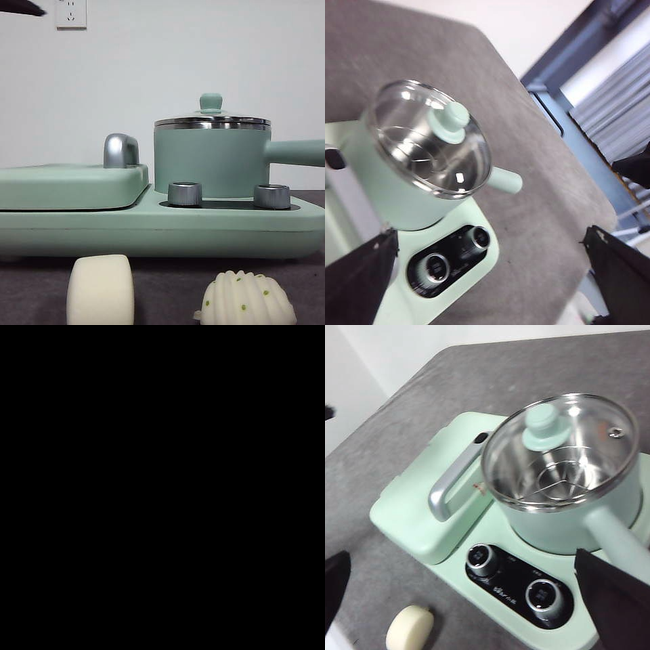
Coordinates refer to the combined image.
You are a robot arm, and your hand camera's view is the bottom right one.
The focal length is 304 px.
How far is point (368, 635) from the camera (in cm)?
43.4
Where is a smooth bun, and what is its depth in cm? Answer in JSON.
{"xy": [409, 628], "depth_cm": 36.8}
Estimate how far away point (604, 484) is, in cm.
25.8
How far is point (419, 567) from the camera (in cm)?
47.3
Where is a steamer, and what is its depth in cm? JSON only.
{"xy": [565, 477], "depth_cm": 35.3}
